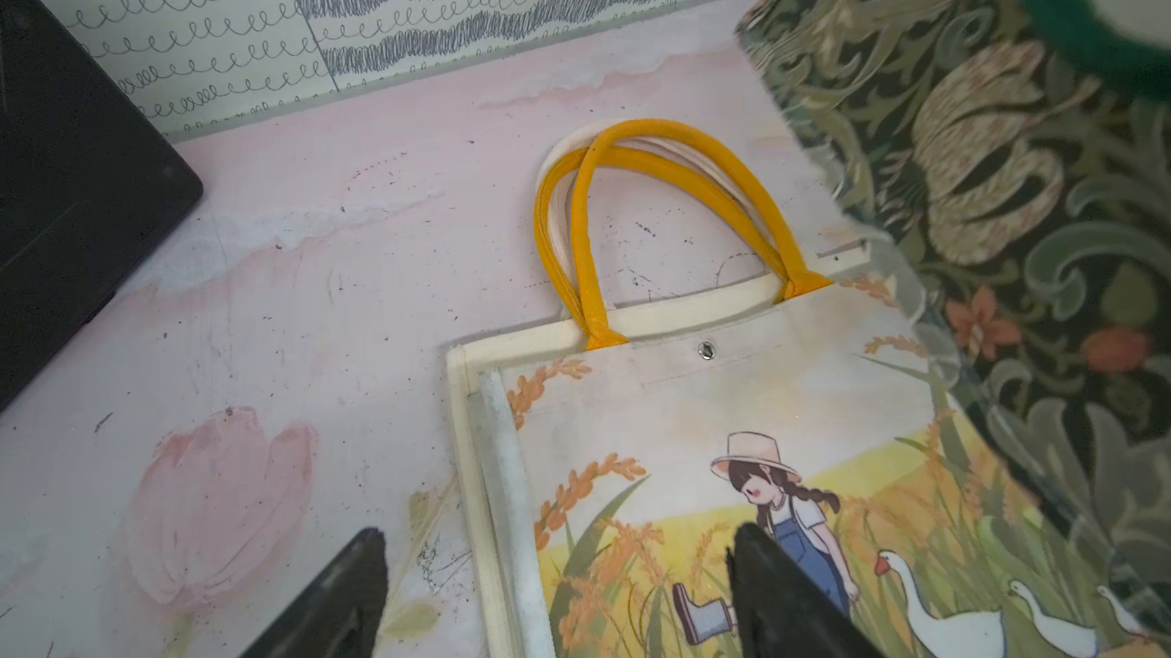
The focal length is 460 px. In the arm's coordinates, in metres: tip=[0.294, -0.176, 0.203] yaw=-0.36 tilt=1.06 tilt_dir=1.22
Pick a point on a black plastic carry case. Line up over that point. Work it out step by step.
Black plastic carry case: at (23, 181)
Spot straight below the gripper: (566, 595)
Offset right in the image ≈ -0.324 m
Offset up in the image ≈ 0.197 m
Image right, in the arm's axes = (cos(yaw), sin(yaw)) = (cos(-0.36), sin(-0.36)) = (0.936, -0.352)
Image up, in the arm's axes = (-sin(yaw), cos(yaw)) = (0.352, 0.936)
Move = offset right × image right + offset up × image up = -0.324 × (0.936, -0.352) + 0.197 × (0.352, 0.936) = (-0.234, 0.298) m
Goal = tip + move = (0.294, -0.176) + (-0.234, 0.298) = (0.060, 0.122) m
Length of the move = √((-0.234)² + 0.298²) = 0.379 m
Already lined up (within 0.02 m)? 0.379 ≥ 0.02, so no
